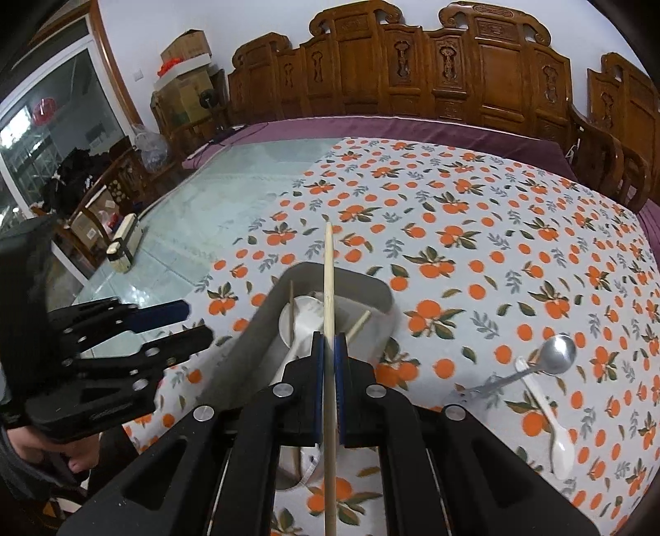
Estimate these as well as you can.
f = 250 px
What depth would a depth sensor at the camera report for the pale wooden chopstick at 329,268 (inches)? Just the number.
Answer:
5.9
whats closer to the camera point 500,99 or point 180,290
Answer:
point 180,290
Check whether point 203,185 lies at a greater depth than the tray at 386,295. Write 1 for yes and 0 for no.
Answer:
1
